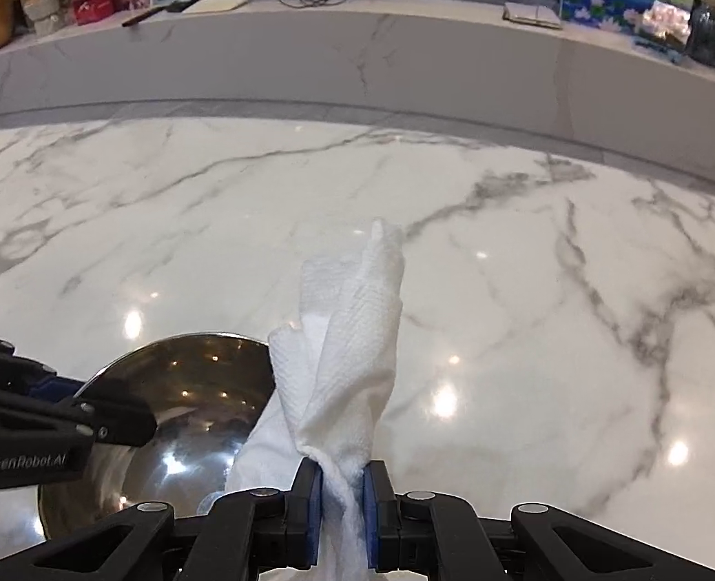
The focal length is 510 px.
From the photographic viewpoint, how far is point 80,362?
12.11 inches

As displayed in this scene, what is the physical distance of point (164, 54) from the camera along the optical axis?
147.4cm

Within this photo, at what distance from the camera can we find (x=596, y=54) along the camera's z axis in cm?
112.5

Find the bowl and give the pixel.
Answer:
[184,409]

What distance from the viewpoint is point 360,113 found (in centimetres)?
145.5

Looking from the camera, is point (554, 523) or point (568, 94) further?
point (568, 94)

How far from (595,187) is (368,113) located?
1113mm

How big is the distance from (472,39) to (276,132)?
3.084 ft

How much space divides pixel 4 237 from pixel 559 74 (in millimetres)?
1271

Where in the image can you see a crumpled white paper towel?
(342,360)

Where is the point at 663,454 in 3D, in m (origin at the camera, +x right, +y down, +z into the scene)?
(0.177, 0.089, 0.247)

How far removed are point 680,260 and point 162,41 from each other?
1593 mm

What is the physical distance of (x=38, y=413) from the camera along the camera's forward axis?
15.6cm

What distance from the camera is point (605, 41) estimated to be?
3.739 feet

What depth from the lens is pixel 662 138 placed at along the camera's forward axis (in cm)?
119.1

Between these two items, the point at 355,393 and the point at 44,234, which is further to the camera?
the point at 44,234

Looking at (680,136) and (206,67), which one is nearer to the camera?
(680,136)

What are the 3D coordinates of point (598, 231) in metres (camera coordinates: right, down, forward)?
(0.197, -0.052, 0.390)

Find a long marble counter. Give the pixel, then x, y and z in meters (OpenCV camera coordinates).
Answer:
[384,57], at (0.074, -0.643, 1.320)

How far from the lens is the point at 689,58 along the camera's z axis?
3.627ft
